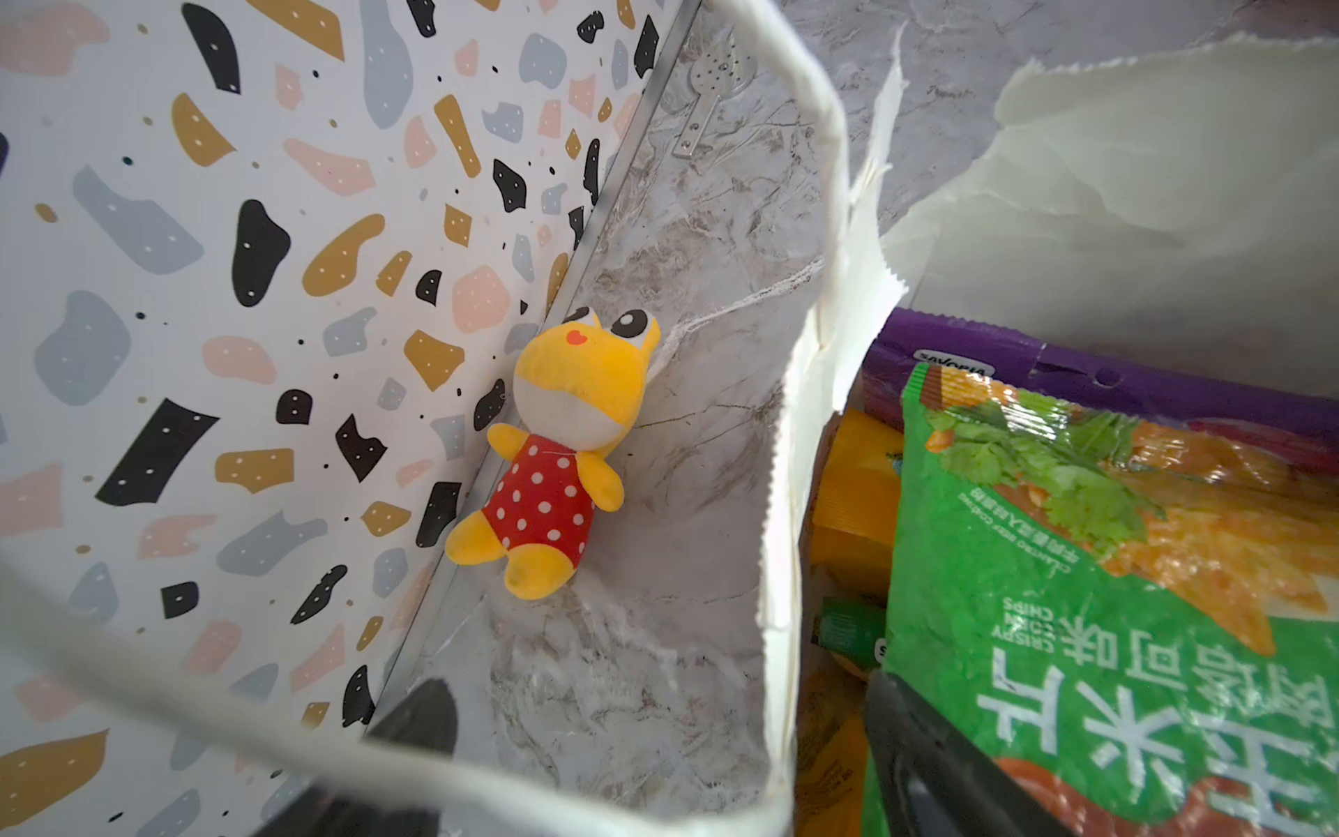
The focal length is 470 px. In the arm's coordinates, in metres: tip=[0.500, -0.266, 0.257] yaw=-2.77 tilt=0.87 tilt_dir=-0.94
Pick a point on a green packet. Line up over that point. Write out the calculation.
Green packet: pixel (1067, 635)
Going straight down, the gripper lands at: (763, 655)
Error right in the picture ≈ 0.088 m
Error up in the picture ≈ 0.013 m
Picture right, in the arm's axes = (cos(yaw), sin(yaw)) = (cos(-2.77), sin(-2.77)) = (-0.932, -0.363)
Picture up, in the arm's axes = (-sin(yaw), cos(yaw)) = (0.363, -0.932)
Move = error right × picture right + error up × picture up = 0.088 × (-0.932, -0.363) + 0.013 × (0.363, -0.932) = (-0.077, -0.044) m
Goal = tip + move = (0.500, -0.266) + (-0.077, -0.044) = (0.423, -0.310) m
Length of the move = √((-0.077)² + (-0.044)²) = 0.089 m
Already lined up (within 0.02 m)? 0.089 ≥ 0.02, so no
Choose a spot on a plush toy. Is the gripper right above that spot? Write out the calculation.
Plush toy: pixel (579, 388)
Going straight down, the gripper lands at: (763, 655)
Error right in the picture ≈ -0.100 m
Error up in the picture ≈ 0.157 m
Picture right, in the arm's axes = (cos(yaw), sin(yaw)) = (cos(-2.77), sin(-2.77)) = (-0.932, -0.363)
Picture up, in the arm's axes = (-sin(yaw), cos(yaw)) = (0.363, -0.932)
Move = error right × picture right + error up × picture up = -0.100 × (-0.932, -0.363) + 0.157 × (0.363, -0.932) = (0.150, -0.110) m
Goal = tip + move = (0.500, -0.266) + (0.150, -0.110) = (0.650, -0.376) m
Length of the move = √(0.150² + (-0.110)²) = 0.186 m
Lined up (within 0.02 m)? 0.186 ≥ 0.02, so no
